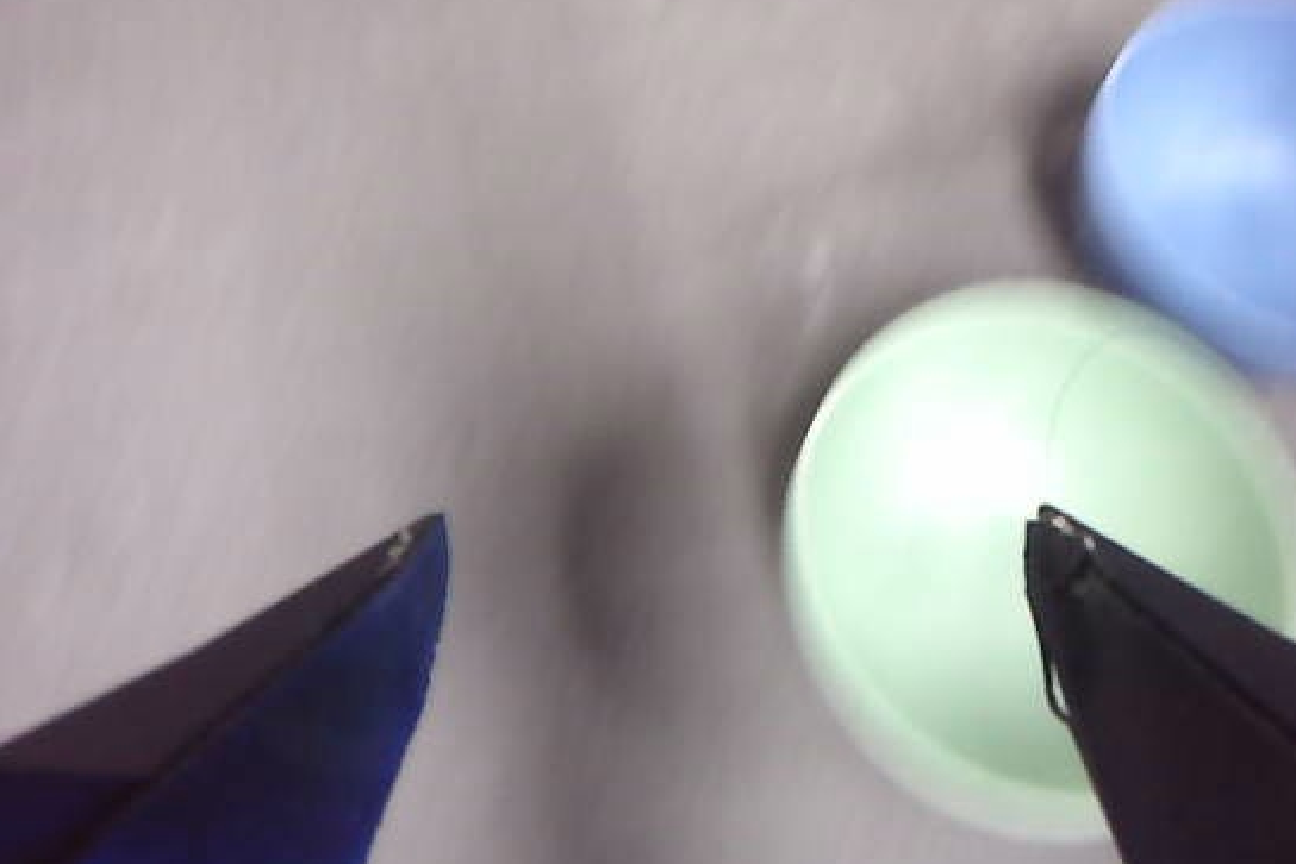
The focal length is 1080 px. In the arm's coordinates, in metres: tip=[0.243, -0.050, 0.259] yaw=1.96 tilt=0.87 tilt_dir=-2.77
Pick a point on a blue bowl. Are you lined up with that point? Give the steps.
Blue bowl: at (1285, 141)
Going straight down, the gripper lands at: (736, 812)
Gap right in the image ≈ 0.224 m
Gap up in the image ≈ 0.245 m
Image right, in the arm's axes = (cos(yaw), sin(yaw)) = (cos(1.96), sin(1.96)) = (-0.379, 0.925)
Image up, in the arm's axes = (-sin(yaw), cos(yaw)) = (-0.925, -0.379)
Move = gap right × image right + gap up × image up = 0.224 × (-0.379, 0.925) + 0.245 × (-0.925, -0.379) = (-0.312, 0.114) m
Target = tip + move = (0.243, -0.050) + (-0.312, 0.114) = (-0.069, 0.064) m
Length of the move = √((-0.312)² + 0.114²) = 0.332 m
Lined up (within 0.02 m)? 0.332 ≥ 0.02, so no
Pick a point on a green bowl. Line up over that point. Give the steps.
Green bowl: at (1004, 398)
Going straight down, the gripper lands at: (736, 812)
Gap right in the image ≈ 0.095 m
Gap up in the image ≈ 0.128 m
Image right, in the arm's axes = (cos(yaw), sin(yaw)) = (cos(1.96), sin(1.96)) = (-0.379, 0.925)
Image up, in the arm's axes = (-sin(yaw), cos(yaw)) = (-0.925, -0.379)
Move = gap right × image right + gap up × image up = 0.095 × (-0.379, 0.925) + 0.128 × (-0.925, -0.379) = (-0.154, 0.039) m
Target = tip + move = (0.243, -0.050) + (-0.154, 0.039) = (0.089, -0.011) m
Length of the move = √((-0.154)² + 0.039²) = 0.159 m
Lined up before the move (within 0.02 m)? 0.159 ≥ 0.02, so no
